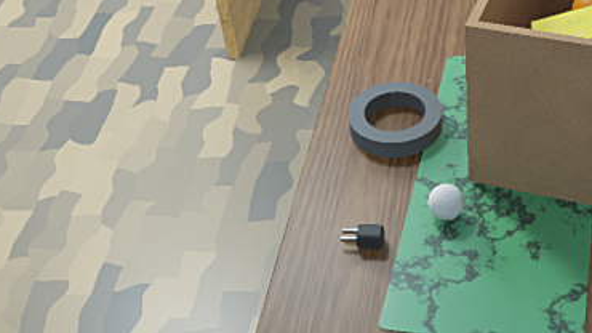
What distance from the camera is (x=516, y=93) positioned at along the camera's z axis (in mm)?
1081

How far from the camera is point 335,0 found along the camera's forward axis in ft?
9.68

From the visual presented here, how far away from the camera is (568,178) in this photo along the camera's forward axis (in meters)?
1.13

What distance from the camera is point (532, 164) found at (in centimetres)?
113.9

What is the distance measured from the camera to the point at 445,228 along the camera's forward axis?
1.15 meters

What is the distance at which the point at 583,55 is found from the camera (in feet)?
3.32

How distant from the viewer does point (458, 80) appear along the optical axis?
1334mm
